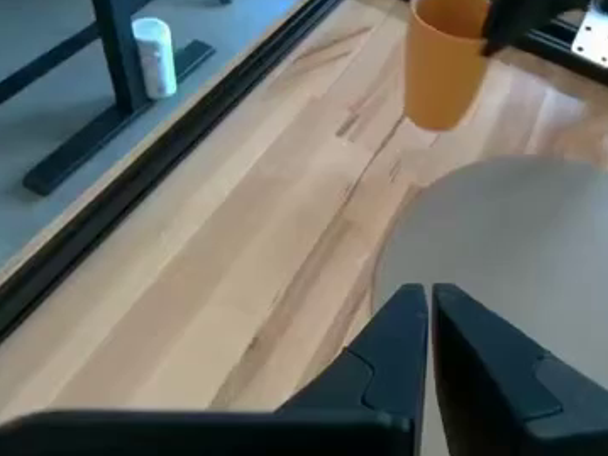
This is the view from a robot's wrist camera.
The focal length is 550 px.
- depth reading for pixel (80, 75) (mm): 1773
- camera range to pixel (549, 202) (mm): 502
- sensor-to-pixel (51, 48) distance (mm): 1845
